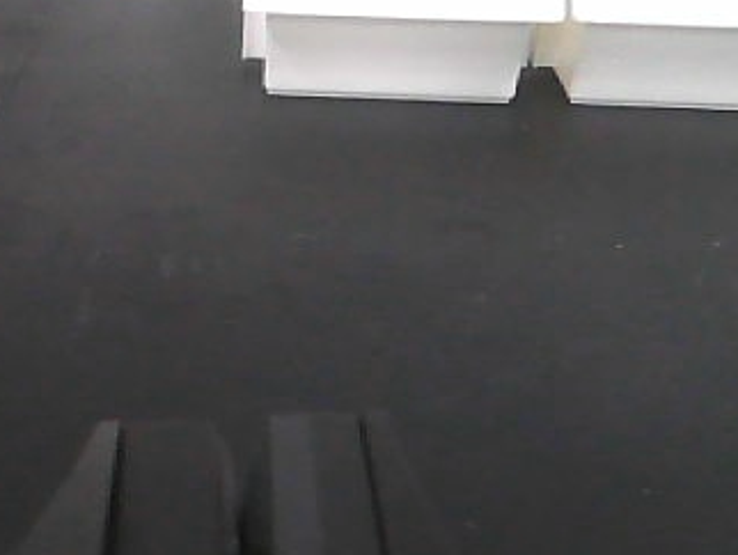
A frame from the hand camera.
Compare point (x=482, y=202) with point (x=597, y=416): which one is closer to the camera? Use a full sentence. Of point (x=597, y=416) and point (x=482, y=202), the one nearer the lens is point (x=597, y=416).
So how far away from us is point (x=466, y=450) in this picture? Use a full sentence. The camera depth at point (x=466, y=450) is 36.8 centimeters.
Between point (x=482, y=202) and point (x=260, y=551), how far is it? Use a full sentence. The vector from point (x=260, y=551) to point (x=482, y=202) has a length of 42.1 centimeters.
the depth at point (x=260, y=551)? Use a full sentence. The range from the camera to point (x=260, y=551) is 9.3 centimeters.
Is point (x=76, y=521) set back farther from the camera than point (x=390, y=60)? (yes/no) No
